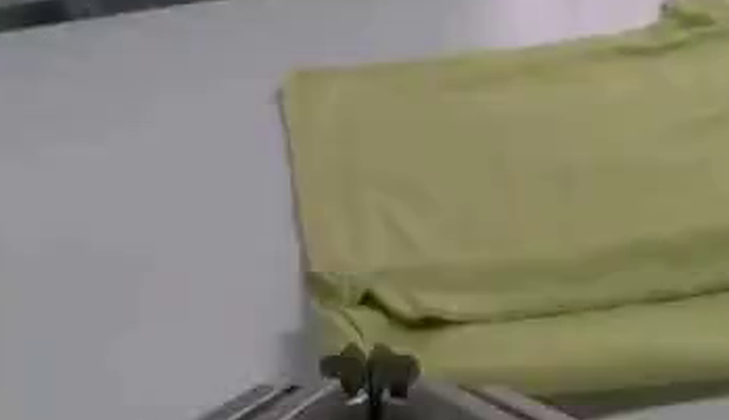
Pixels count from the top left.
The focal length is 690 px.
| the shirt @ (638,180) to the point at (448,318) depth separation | 7 cm |
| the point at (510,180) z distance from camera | 35 cm |
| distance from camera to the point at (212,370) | 27 cm |
